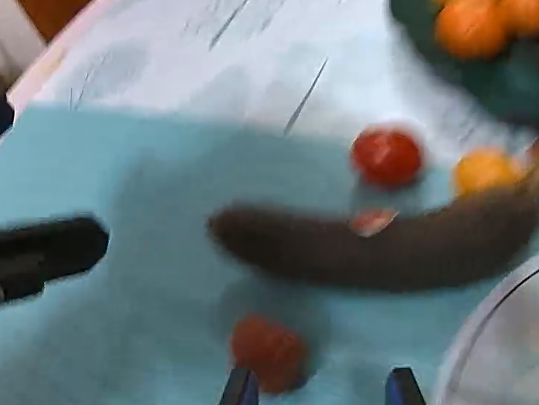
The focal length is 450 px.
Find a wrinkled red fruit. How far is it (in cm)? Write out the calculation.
Pixel: (264, 346)
Edge pixels: (237, 322), (301, 383)
Apparent size = √((301 - 237)² + (383 - 322)²) = 88 px
Actual size ≈ 3.5 cm
Distance = focal length × actual size / apparent size = 450 × 3.5 / 88 = 17.9 cm
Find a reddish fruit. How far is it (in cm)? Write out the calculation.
Pixel: (385, 157)
Edge pixels: (351, 158), (422, 158)
Apparent size = 422 - 351 = 71 px
Actual size ≈ 3.4 cm
Distance = focal length × actual size / apparent size = 450 × 3.4 / 71 = 21.5 cm
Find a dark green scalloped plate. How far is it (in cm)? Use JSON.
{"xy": [507, 85], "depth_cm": 23.9}
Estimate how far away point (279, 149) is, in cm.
24.8
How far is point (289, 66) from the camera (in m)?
0.281
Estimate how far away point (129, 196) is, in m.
0.252
